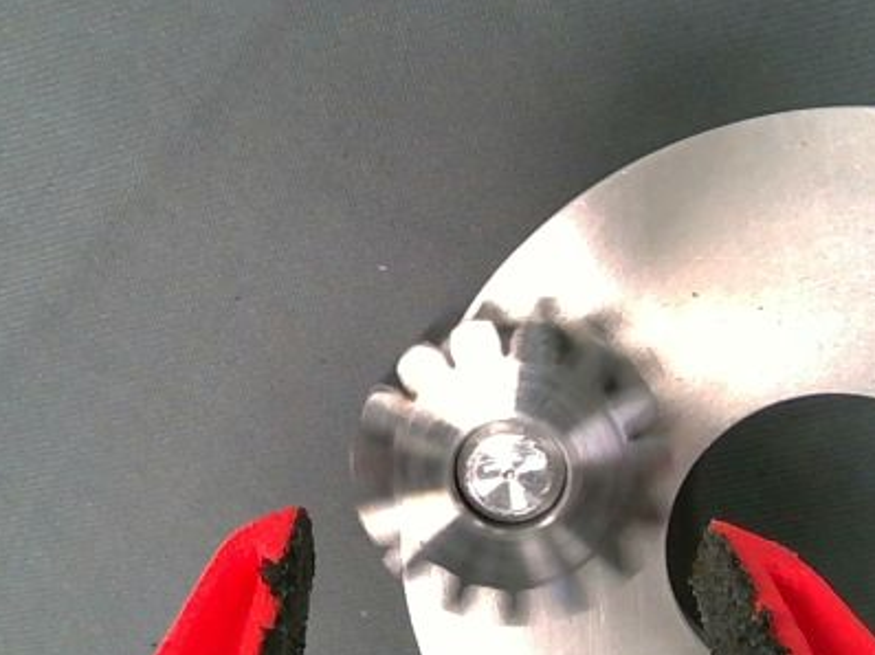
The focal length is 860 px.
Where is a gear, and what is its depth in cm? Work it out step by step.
Location: (502, 460)
Edges: (362, 435), (642, 491)
Size in pixels = √((642 - 362)² + (491 - 435)²) = 286 px
Actual size ≈ 4.6 cm
Depth = focal length · actual size / size in pixels = 860 · 4.6 / 286 = 13.8 cm
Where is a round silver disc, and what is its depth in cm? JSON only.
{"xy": [779, 258], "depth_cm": 13.0}
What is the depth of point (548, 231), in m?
0.134
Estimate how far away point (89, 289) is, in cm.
14.9
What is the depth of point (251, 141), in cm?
14.3
